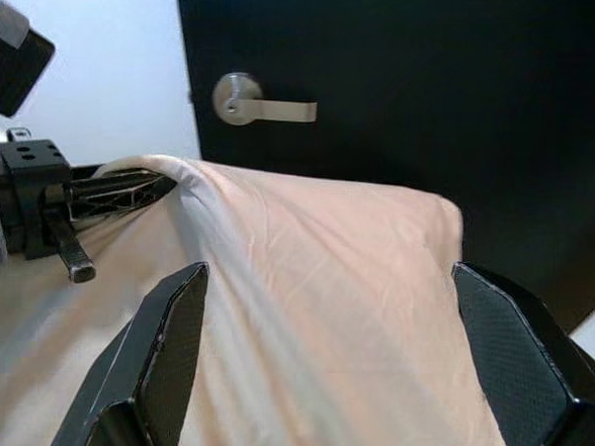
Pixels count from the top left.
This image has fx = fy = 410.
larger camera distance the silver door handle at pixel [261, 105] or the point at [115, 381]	The silver door handle at pixel [261, 105].
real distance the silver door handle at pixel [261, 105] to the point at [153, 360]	18.4 inches.
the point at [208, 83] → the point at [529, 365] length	19.7 inches.
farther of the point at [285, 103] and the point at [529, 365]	The point at [285, 103].
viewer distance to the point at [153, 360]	2.9 inches.
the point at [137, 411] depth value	2.7 inches.
